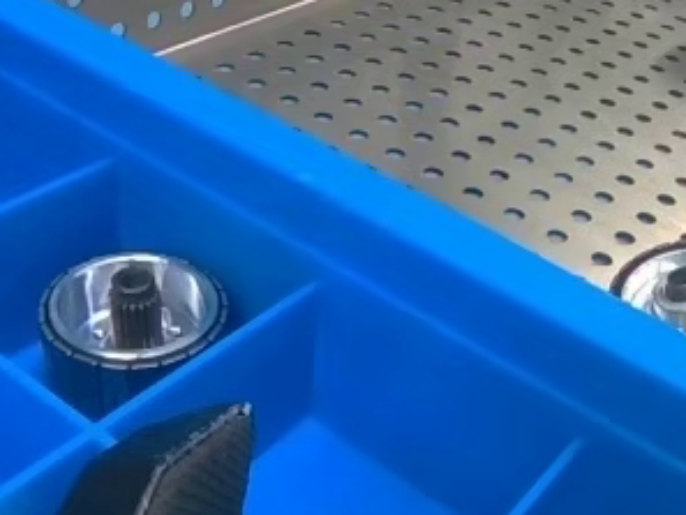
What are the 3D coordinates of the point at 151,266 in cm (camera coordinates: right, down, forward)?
(-3.7, 0.2, 17.9)

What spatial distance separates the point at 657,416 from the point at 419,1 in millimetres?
314

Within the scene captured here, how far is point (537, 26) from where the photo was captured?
1.322 feet

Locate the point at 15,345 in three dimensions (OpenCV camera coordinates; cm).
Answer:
(-6.6, 1.8, 18.7)

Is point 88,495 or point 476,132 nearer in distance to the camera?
point 88,495

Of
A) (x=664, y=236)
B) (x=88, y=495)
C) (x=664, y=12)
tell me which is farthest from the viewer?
(x=664, y=12)

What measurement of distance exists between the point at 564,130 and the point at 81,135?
195 mm

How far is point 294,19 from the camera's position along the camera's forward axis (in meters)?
0.385

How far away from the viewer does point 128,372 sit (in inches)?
6.48

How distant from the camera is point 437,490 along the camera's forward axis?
0.164m

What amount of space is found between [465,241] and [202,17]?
24.1 cm

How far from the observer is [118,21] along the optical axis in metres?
0.337

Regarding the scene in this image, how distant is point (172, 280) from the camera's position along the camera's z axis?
178 millimetres

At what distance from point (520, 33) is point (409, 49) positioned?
5.7cm

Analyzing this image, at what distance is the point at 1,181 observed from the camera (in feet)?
0.704

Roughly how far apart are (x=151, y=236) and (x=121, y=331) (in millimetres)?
26

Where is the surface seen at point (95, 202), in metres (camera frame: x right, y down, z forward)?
(-0.049, -0.011, 0.189)

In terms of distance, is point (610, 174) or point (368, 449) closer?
point (368, 449)

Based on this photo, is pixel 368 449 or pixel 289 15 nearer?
pixel 368 449

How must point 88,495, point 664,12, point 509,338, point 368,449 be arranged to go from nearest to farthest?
point 88,495 → point 509,338 → point 368,449 → point 664,12

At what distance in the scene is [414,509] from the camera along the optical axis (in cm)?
16.5

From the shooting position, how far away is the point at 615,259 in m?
0.269
